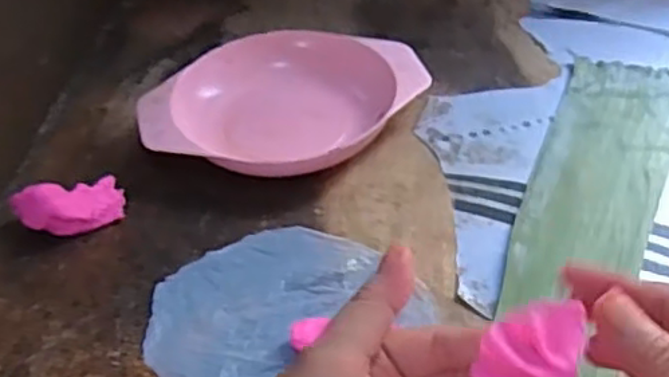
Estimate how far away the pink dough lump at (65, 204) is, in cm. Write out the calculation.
Edge pixels: (14, 213), (125, 202)
True size ≈ 6.8 cm
Size in pixels = √((125 - 14)² + (213 - 202)²) = 112 px
Focal length ≈ 790 px
Depth = focal length · true size / size in pixels = 790 · 6.8 / 112 = 48.0 cm
